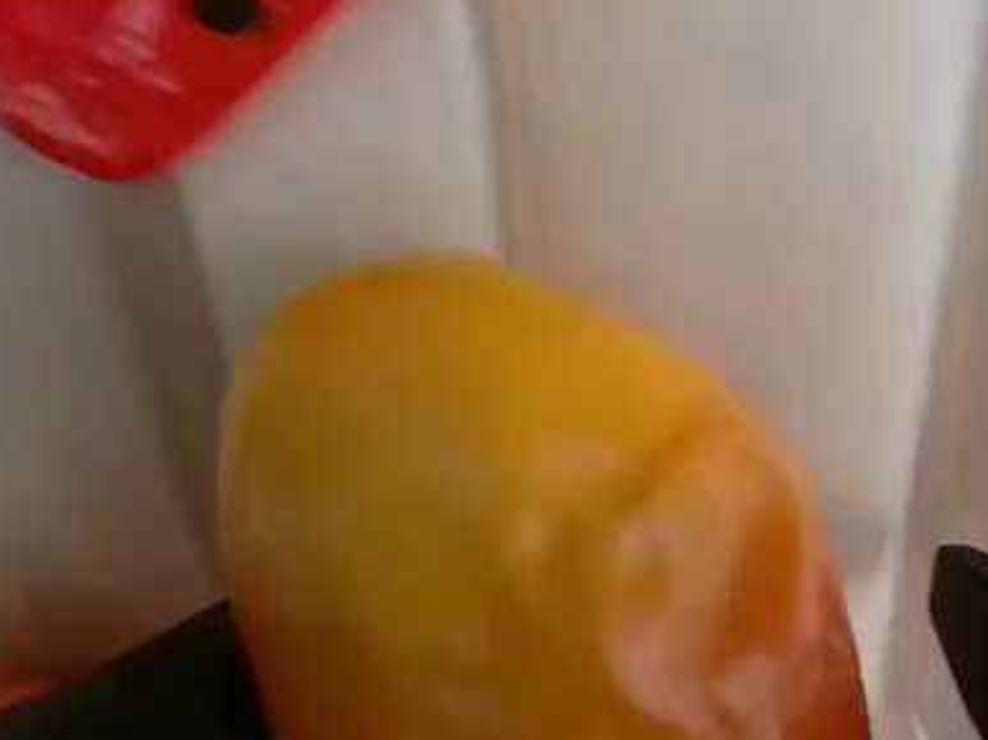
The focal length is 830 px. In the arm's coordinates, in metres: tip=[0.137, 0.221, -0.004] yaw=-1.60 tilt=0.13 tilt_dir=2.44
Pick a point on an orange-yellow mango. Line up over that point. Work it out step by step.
Orange-yellow mango: pixel (539, 593)
Going straight down, the gripper lands at: (657, 578)
Error right in the picture ≈ -0.012 m
Error up in the picture ≈ 0.023 m
Picture right, in the arm's axes = (cos(yaw), sin(yaw)) = (cos(-1.60), sin(-1.60)) = (-0.029, -1.000)
Picture up, in the arm's axes = (-sin(yaw), cos(yaw)) = (1.000, -0.029)
Move = error right × picture right + error up × picture up = -0.012 × (-0.029, -1.000) + 0.023 × (1.000, -0.029) = (0.023, 0.011) m
Target = tip + move = (0.137, 0.221) + (0.023, 0.011) = (0.160, 0.232) m
Length of the move = √(0.023² + 0.011²) = 0.025 m
Already lined up (within 0.02 m)? 0.025 ≥ 0.02, so no
